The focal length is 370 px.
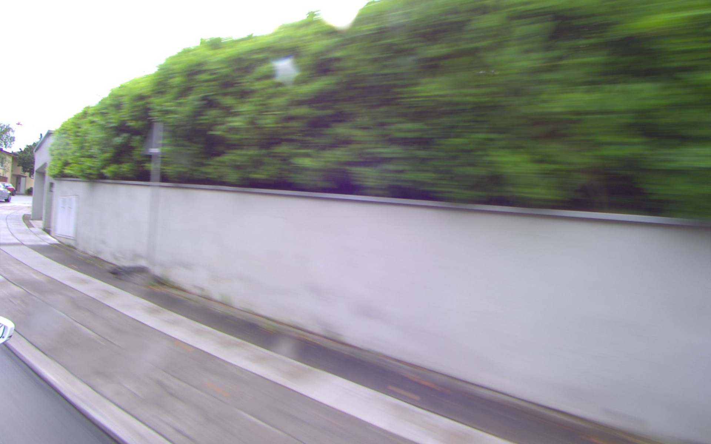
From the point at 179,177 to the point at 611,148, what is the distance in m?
5.98

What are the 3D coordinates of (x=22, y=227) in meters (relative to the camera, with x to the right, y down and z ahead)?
(-11.74, -0.14, 12.80)

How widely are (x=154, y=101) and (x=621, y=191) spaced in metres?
6.42

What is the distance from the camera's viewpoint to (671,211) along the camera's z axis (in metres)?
2.85

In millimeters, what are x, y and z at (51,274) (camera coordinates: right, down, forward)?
(-5385, 716, 6431)

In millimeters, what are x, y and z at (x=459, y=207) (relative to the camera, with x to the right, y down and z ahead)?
(1024, -236, 3667)

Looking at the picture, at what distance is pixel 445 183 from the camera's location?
12.0 ft

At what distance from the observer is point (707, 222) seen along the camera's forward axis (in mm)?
2649

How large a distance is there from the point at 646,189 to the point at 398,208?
2.36m

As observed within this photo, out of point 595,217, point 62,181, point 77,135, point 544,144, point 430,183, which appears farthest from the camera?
point 62,181

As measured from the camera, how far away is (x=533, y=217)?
3356mm

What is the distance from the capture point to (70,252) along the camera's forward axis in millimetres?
8690

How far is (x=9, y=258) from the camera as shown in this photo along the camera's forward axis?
7.35 meters

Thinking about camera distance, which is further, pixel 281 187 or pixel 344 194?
pixel 281 187

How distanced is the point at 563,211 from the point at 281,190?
12.5 ft

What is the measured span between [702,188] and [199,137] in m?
5.85

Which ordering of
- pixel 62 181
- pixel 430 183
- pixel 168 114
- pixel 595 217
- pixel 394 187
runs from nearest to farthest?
pixel 595 217, pixel 430 183, pixel 394 187, pixel 168 114, pixel 62 181

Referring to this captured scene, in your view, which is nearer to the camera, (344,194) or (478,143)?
(478,143)

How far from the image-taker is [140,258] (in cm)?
698

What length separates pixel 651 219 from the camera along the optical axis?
311 cm

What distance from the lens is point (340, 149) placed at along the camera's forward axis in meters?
4.56

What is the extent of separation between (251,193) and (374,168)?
1.82 meters

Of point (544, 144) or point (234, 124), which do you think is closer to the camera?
point (544, 144)
